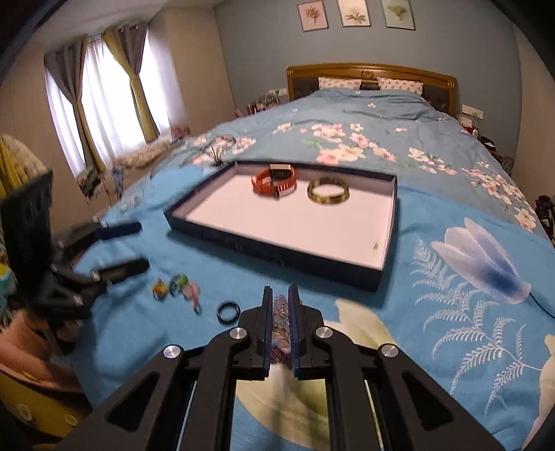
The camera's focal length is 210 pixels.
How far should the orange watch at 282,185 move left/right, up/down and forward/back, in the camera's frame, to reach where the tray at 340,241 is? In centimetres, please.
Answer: 6 centimetres to the right, 8 centimetres down and 8 centimetres back
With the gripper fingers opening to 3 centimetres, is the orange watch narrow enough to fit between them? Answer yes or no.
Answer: no
